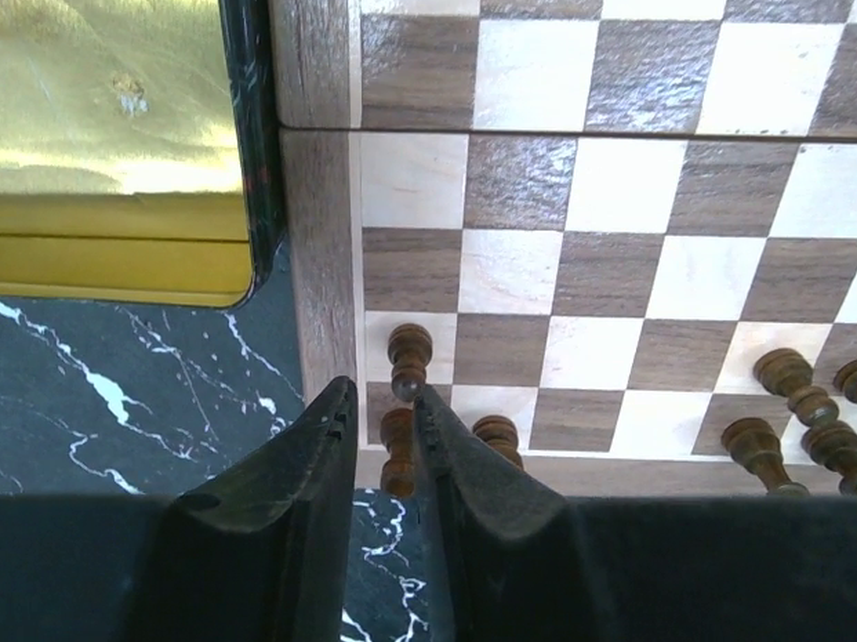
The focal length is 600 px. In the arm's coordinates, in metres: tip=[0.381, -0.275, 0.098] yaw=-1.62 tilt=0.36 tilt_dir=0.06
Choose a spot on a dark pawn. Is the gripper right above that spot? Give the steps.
Dark pawn: at (409, 344)
Where the gripper would land: (391, 296)
Gap right in the picture ~ 0.006 m
Gap up in the picture ~ -0.016 m
Picture right, in the arm's axes = (cos(yaw), sin(yaw)) = (cos(-1.62), sin(-1.62)) = (-0.049, -0.999)
Picture up, in the arm's axes = (-sin(yaw), cos(yaw)) = (0.999, -0.049)
Move = gap right * picture right + gap up * picture up = 0.006 * (-0.049, -0.999) + (-0.016) * (0.999, -0.049) = (-0.016, -0.005) m
Goal = tip + move = (0.381, -0.275) + (-0.016, -0.005) = (0.365, -0.280) m
Length of the move = sqrt((-0.016)**2 + (-0.005)**2) = 0.017 m
Lined up (within 0.02 m)? 0.017 < 0.02, so yes
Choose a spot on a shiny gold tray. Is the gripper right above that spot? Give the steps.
Shiny gold tray: at (31, 160)
Where the gripper would land: (391, 296)
Gap right in the picture ~ -0.123 m
Gap up in the picture ~ 0.038 m
Picture right, in the arm's axes = (cos(yaw), sin(yaw)) = (cos(-1.62), sin(-1.62)) = (-0.049, -0.999)
Picture up, in the arm's axes = (-sin(yaw), cos(yaw)) = (0.999, -0.049)
Move = gap right * picture right + gap up * picture up = -0.123 * (-0.049, -0.999) + 0.038 * (0.999, -0.049) = (0.044, 0.121) m
Goal = tip + move = (0.381, -0.275) + (0.044, 0.121) = (0.425, -0.154) m
Length of the move = sqrt(0.044**2 + 0.121**2) = 0.129 m
Lined up (within 0.02 m)? 0.129 >= 0.02, so no
